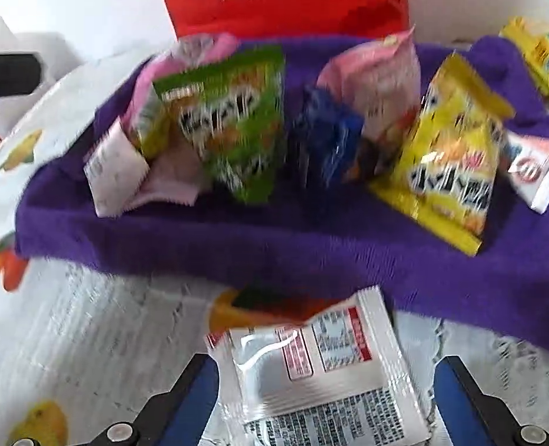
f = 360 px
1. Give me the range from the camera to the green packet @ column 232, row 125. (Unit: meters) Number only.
0.172
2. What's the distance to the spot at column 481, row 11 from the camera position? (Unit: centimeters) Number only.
30.9
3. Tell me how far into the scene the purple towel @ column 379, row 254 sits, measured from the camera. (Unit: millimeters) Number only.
133
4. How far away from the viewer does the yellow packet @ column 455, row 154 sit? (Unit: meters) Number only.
0.146
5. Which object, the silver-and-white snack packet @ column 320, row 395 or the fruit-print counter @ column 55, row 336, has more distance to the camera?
fruit-print counter
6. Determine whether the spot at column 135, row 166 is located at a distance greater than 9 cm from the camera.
yes
